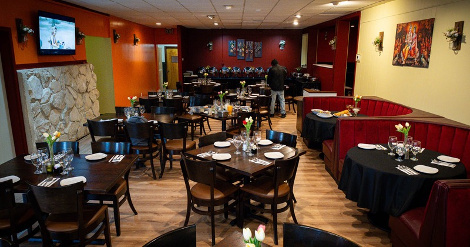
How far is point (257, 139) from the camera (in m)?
3.631
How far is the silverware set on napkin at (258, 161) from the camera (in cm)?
330.7
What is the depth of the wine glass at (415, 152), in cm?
337.3
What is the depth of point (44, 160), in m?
2.977
